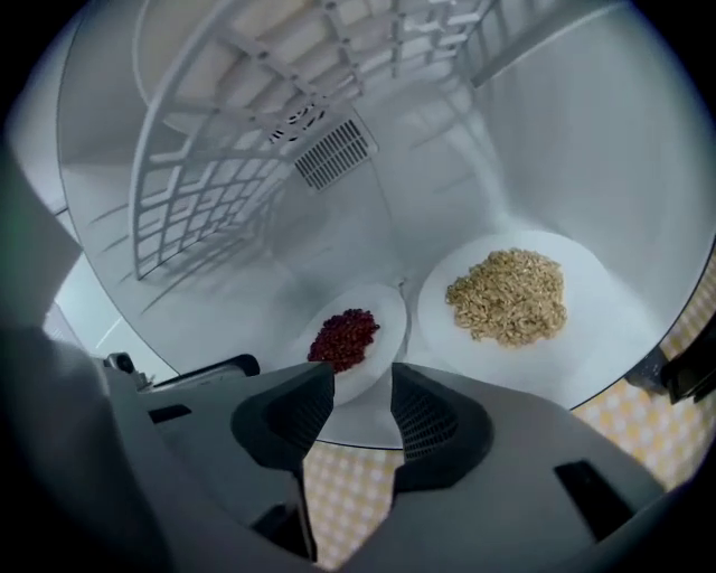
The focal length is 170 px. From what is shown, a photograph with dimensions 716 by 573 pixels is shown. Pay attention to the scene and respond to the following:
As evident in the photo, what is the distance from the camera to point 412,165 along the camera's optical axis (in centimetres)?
16.5

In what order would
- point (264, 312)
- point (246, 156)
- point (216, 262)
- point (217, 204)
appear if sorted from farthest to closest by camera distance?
point (264, 312) > point (216, 262) > point (217, 204) > point (246, 156)

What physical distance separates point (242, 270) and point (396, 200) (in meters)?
0.227

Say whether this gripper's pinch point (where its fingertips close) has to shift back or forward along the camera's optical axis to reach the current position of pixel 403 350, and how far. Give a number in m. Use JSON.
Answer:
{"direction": "forward", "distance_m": 0.027}

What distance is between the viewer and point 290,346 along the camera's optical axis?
22.7 centimetres

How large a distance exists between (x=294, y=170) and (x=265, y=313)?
19.8cm

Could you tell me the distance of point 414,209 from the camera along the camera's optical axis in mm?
191

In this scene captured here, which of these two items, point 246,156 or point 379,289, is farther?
point 379,289

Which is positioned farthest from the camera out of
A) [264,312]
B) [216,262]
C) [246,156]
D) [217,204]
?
[264,312]

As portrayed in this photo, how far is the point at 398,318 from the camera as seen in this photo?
6.21 inches

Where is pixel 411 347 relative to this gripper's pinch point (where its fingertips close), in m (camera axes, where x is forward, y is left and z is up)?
(0.024, -0.050, -0.002)

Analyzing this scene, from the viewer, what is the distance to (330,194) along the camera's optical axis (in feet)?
0.653

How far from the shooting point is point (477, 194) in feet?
0.540

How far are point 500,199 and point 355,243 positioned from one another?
0.196m

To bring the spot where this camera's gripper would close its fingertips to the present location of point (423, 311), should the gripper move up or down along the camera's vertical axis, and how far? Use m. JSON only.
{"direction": "up", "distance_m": 0.026}

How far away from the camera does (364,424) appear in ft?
0.346

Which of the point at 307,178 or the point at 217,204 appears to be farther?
the point at 307,178

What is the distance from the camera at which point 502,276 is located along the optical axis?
0.107m

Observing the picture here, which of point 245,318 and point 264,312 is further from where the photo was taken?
point 264,312

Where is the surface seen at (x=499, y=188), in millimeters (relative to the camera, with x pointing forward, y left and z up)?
(152, -166, 109)

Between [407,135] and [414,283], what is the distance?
16.9 centimetres

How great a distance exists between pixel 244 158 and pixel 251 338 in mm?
200

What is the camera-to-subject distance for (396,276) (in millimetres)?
230

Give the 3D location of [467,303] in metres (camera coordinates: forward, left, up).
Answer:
(0.116, -0.082, -0.018)

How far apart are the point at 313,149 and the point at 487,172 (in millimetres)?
207

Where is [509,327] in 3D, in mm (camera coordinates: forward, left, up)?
(83, -93, -29)

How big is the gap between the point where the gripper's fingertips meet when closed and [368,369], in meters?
0.038
